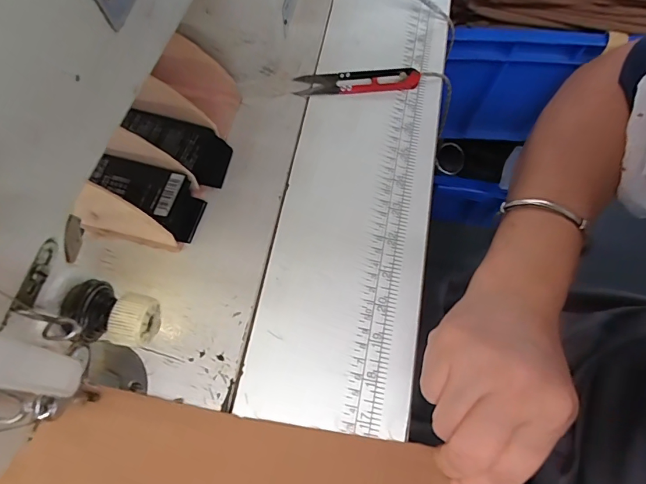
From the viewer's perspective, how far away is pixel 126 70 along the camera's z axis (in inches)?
6.56

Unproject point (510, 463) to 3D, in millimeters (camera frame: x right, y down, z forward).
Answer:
(93, 109, 210)

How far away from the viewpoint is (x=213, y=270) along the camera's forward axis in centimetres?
30.4

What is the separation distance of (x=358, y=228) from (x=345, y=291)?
0.050m

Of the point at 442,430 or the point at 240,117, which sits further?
the point at 240,117

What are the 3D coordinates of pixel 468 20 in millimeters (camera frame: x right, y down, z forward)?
(194, -295, 566)

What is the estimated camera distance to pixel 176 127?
320 mm

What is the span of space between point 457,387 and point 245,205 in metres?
0.195

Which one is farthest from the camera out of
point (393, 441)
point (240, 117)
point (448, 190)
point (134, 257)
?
point (448, 190)

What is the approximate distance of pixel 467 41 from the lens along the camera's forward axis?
0.493 metres

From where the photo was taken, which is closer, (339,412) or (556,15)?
(339,412)

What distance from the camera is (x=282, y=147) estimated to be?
34.2cm

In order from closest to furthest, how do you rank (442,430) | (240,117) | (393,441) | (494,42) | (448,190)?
(442,430) → (393,441) → (240,117) → (494,42) → (448,190)

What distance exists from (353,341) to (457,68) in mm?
410

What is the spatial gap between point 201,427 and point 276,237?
135mm

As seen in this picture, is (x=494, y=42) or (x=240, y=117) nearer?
(x=240, y=117)

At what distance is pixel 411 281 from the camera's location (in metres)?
0.301

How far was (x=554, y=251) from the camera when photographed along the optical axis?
0.272m

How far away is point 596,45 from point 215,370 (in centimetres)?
53.9

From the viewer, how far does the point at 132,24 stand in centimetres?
16.1

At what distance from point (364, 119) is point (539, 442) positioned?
26.0 cm

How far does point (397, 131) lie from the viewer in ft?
1.152

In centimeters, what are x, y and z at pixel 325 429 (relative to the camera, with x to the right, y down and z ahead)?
(0.2, 11.7, 26.6)
